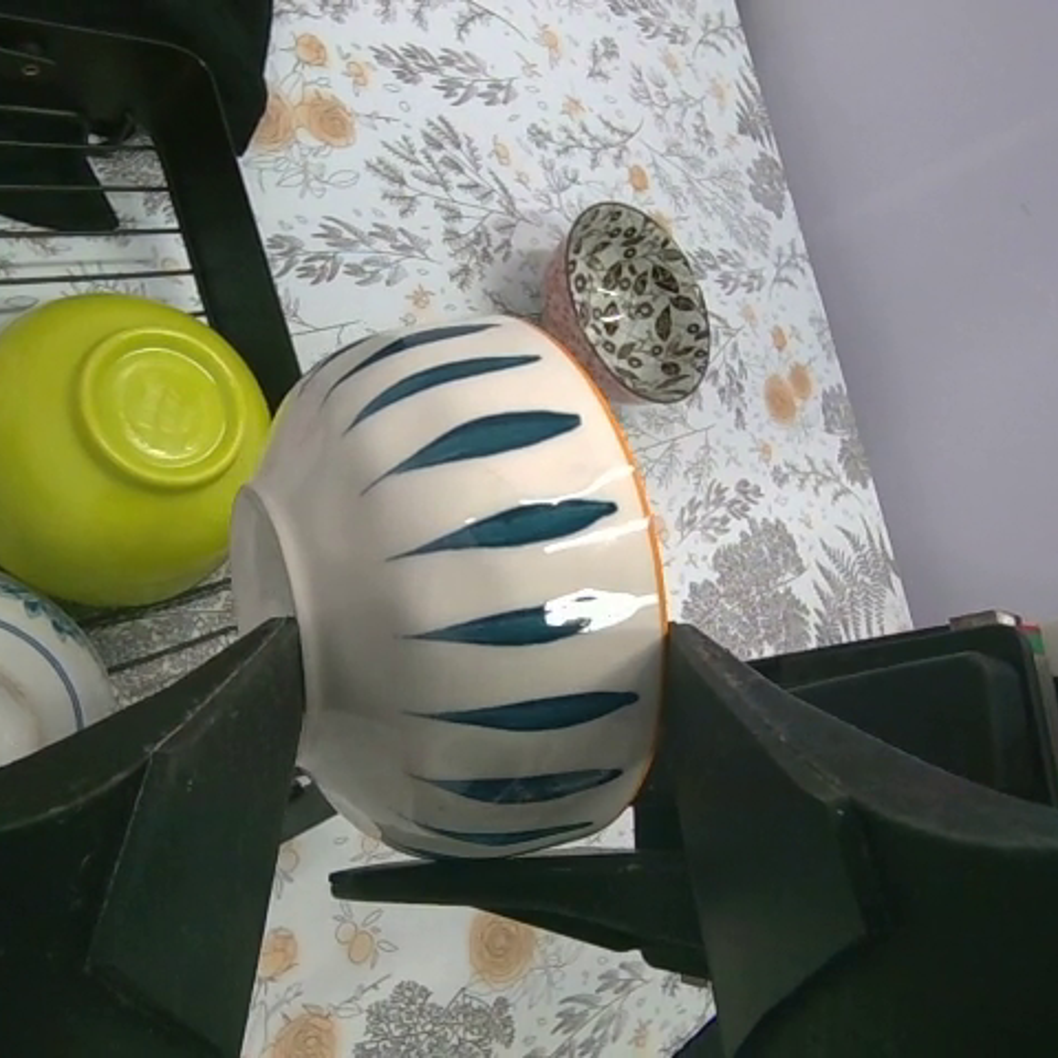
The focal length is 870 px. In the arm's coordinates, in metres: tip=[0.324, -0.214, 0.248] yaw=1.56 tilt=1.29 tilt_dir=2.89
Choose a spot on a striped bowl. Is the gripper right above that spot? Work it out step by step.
Striped bowl: pixel (444, 516)
Spot straight below the gripper: (479, 641)
Offset right in the image ≈ -0.019 m
Offset up in the image ≈ 0.014 m
Image right, in the arm's axes = (cos(yaw), sin(yaw)) = (cos(1.56), sin(1.56)) = (0.011, 1.000)
Image up, in the arm's axes = (-sin(yaw), cos(yaw)) = (-1.000, 0.011)
Move = offset right × image right + offset up × image up = -0.019 × (0.011, 1.000) + 0.014 × (-1.000, 0.011) = (-0.014, -0.019) m
New position = tip + move = (0.324, -0.214) + (-0.014, -0.019) = (0.310, -0.233) m
Length of the move = √((-0.014)² + (-0.019)²) = 0.024 m
Lined up (within 0.02 m)? 0.024 ≥ 0.02, so no
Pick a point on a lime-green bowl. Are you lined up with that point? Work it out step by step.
Lime-green bowl: pixel (104, 424)
Spot straight below the gripper: (479, 641)
Offset right in the image ≈ -0.033 m
Offset up in the image ≈ 0.082 m
Image right, in the arm's axes = (cos(yaw), sin(yaw)) = (cos(1.56), sin(1.56)) = (0.011, 1.000)
Image up, in the arm's axes = (-sin(yaw), cos(yaw)) = (-1.000, 0.011)
Move = offset right × image right + offset up × image up = -0.033 × (0.011, 1.000) + 0.082 × (-1.000, 0.011) = (-0.082, -0.032) m
New position = tip + move = (0.324, -0.214) + (-0.082, -0.032) = (0.242, -0.246) m
Length of the move = √((-0.082)² + (-0.032)²) = 0.088 m
Lined up (within 0.02 m)? 0.088 ≥ 0.02, so no
